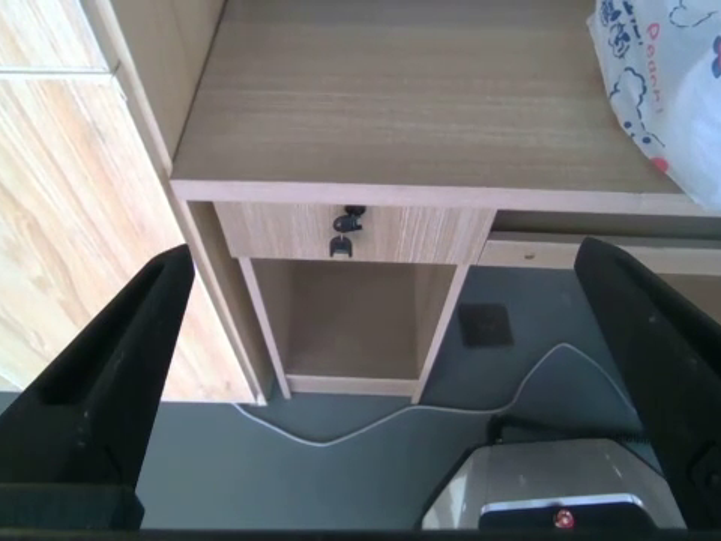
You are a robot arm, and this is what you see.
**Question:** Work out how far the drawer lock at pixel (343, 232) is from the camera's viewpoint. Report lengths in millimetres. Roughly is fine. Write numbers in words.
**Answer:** four hundred eighty-nine millimetres

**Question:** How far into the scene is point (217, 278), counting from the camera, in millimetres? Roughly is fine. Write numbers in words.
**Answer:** five hundred ninety-four millimetres

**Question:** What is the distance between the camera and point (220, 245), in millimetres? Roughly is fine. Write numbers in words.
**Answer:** five hundred eighty-three millimetres

